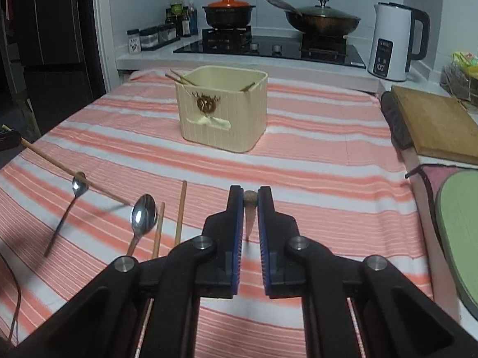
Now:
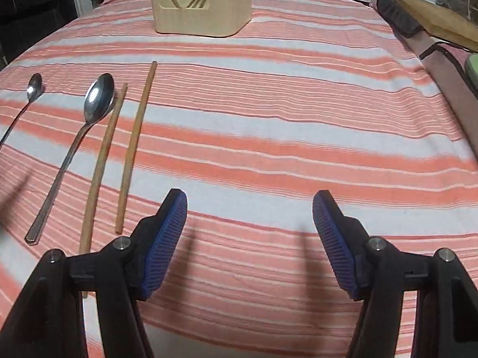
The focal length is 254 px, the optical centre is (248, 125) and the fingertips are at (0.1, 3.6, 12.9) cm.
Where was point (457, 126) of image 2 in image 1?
[421, 244]
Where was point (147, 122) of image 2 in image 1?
[183, 241]
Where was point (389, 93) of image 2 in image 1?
[371, 215]
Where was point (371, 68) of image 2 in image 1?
[362, 188]
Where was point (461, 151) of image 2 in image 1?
[418, 267]
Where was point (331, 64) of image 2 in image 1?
[328, 188]
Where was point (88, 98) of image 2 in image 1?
[134, 214]
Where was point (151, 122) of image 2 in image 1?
[187, 242]
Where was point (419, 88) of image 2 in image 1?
[398, 207]
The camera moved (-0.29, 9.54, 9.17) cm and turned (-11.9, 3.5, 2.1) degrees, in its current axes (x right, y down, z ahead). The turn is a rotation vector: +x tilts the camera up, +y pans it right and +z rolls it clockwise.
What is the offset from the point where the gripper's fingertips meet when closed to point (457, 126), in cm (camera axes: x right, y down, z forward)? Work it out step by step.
In image 1: (421, 244)
Lens distortion: large, but it mostly cancels out here
Without the rotation = (421, 244) rotated by (11.9, -3.5, -2.1) degrees = (392, 176)
Shift in x = 392 − 457 = -65 px
Pixels from centre = 392 − 248 = 144 px
Depth = (focal length × move right − pixels from centre × move ahead) ÷ shift = (254 × (-0.29) − 144 × 9.17) ÷ (-65) = (-73.66 − 1320.48) ÷ (-65) = -1394.14 ÷ (-65) = 21.4 cm
Right of the camera ≈ 23.6 cm
Down from the camera ≈ 0.1 cm
Offset = (right, down, depth) − fingertips = (23.6, 0.1, 21.4) − (0.1, 3.6, 12.9) = (23.5, -3.5, 8.5) cm
Between the fingers? no
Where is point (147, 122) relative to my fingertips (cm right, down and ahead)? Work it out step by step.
In image 1: (183, 241)
Lens distortion: too large to triangulate
Depth ≈ 22.9 cm
Right of the camera ≈ -9.7 cm
Down from the camera ≈ -0.3 cm
Offset = (right, down, depth) − fingertips = (-9.7, -0.3, 22.9) − (0.1, 3.6, 12.9) = (-9.8, -3.9, 10.0) cm
Between the fingers? no
